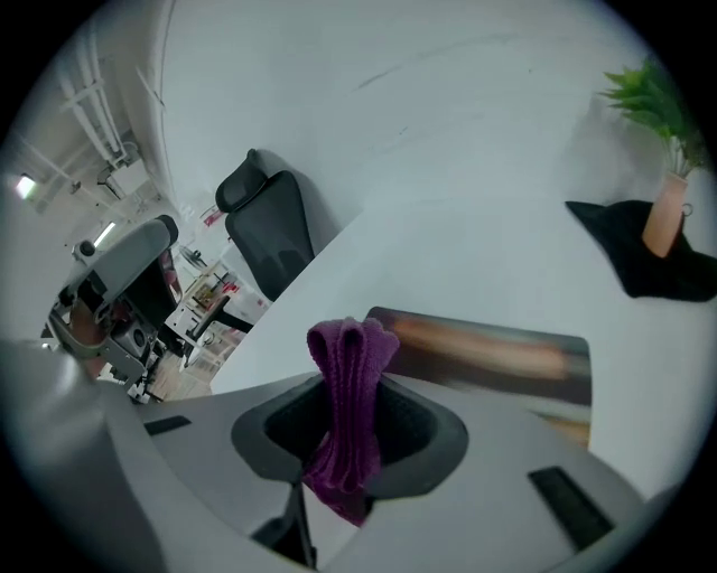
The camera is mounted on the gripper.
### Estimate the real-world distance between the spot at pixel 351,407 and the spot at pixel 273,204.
713 millimeters

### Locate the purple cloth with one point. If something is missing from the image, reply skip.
350,348

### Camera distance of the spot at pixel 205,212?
960 millimeters

